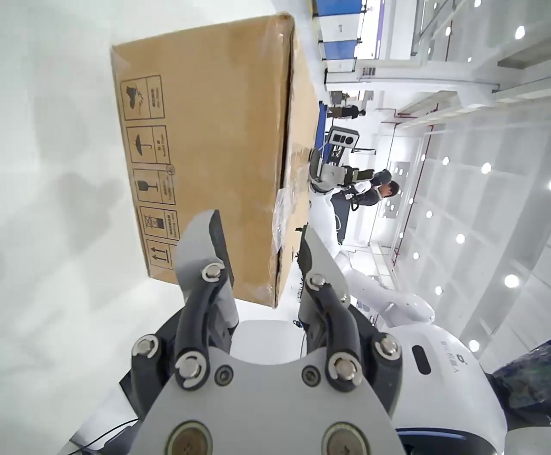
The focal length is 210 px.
Distance, the spot at pixel (171, 278) to the spot at pixel (481, 131) (centimeters)? 819.5 centimetres
what is distance of the spot at pixel (118, 142) to the camera
(Unit: centimeters) 18.7 centimetres
How far back from the lens is the spot at pixel (481, 131) (centimeters)? 512.4 centimetres
What's the camera depth reading for the spot at pixel (101, 104) (centimeters)? 16.6 centimetres
